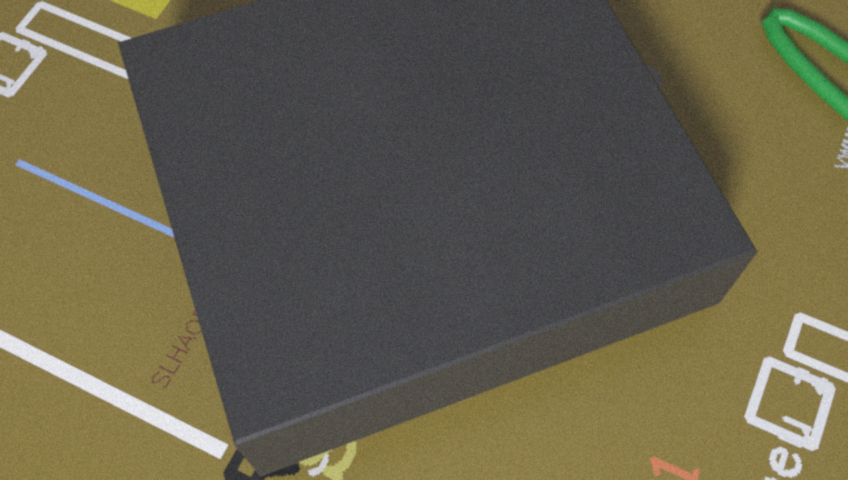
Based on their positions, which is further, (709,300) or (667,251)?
(709,300)

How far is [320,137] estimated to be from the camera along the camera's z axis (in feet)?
0.754

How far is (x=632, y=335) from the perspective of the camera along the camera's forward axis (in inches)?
9.46

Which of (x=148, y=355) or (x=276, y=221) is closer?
(x=276, y=221)

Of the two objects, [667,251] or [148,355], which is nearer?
[667,251]

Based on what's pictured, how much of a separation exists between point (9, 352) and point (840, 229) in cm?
22.8

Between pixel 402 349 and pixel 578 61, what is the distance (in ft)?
0.298

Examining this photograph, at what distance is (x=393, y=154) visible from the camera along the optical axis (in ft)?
0.746

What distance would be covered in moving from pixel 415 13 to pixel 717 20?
0.103 m

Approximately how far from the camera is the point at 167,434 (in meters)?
0.232

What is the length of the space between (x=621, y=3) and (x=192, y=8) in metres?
0.137

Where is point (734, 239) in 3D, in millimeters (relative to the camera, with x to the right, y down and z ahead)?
(73, 0, 216)

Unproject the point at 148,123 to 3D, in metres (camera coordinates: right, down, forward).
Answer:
(-0.070, -0.030, 0.232)

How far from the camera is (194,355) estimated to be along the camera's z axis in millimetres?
241

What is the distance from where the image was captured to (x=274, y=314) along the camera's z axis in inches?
8.23

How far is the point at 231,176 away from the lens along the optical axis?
22.5 cm

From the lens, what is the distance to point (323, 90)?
236 millimetres
